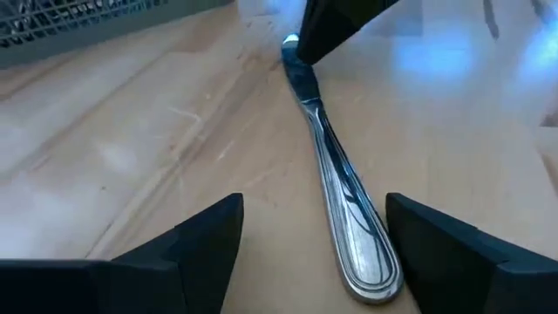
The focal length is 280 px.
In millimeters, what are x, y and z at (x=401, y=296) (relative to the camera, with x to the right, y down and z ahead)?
(37, 43, 88)

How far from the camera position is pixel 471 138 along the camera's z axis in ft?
0.408

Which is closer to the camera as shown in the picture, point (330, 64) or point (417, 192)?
point (417, 192)

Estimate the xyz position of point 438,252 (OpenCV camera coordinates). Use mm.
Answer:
(38, 22, 68)

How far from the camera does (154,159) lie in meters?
0.150

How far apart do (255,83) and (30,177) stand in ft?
0.459

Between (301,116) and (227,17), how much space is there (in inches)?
7.02

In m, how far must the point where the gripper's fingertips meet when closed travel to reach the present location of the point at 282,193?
0.016

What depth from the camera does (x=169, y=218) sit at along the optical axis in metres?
0.122

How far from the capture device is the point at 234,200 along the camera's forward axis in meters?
0.097

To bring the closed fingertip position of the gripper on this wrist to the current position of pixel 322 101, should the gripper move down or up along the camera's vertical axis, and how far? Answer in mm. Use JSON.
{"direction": "up", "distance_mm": 51}

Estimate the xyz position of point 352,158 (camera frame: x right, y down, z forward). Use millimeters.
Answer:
(32, -1, 129)

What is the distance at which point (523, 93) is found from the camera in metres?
0.137

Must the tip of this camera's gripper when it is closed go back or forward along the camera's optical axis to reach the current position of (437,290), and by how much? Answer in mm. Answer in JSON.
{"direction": "back", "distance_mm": 39}

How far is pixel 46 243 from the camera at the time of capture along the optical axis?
4.86 inches

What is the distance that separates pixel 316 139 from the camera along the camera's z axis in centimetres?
13.5

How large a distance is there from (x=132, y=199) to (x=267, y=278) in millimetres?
78

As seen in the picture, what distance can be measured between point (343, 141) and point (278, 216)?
0.162ft

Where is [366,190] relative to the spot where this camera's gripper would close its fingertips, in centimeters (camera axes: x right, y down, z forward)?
(2.4, -0.7, 0.4)

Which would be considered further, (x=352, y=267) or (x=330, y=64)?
(x=330, y=64)

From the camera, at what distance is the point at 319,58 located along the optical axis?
0.176 metres

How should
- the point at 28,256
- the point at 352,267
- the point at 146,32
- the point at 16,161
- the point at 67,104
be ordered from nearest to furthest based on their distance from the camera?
the point at 352,267
the point at 28,256
the point at 16,161
the point at 67,104
the point at 146,32

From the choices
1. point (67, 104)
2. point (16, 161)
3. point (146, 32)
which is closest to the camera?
point (16, 161)

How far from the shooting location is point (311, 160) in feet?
0.433

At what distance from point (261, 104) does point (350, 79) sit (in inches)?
2.16

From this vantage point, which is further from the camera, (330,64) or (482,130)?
(330,64)

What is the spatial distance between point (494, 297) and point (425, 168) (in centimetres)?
7.2
